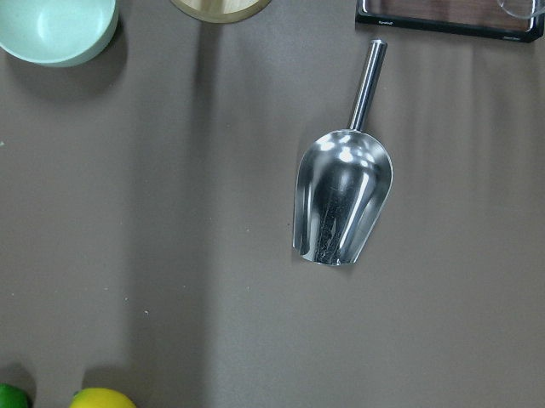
- Estimate how far from the lens the metal scoop located at (344, 196) is. (Unit: centimetres)
= 42.3
- What's the camera's distance to the spot at pixel (233, 321), in centimetres?
= 43.8
- Does the gap between the lens and the spot at pixel (161, 268) exceed 70cm? Reply YES or NO.
= NO.
- how far away is the spot at pixel (403, 310) from the camera in this shot
(Unit: centimetres)
= 44.5
- What is the depth value of the spot at pixel (401, 250), in centimetres?
= 44.8
- What's the distance from my viewpoint to the spot at pixel (299, 178), in centimetres?
= 42.0
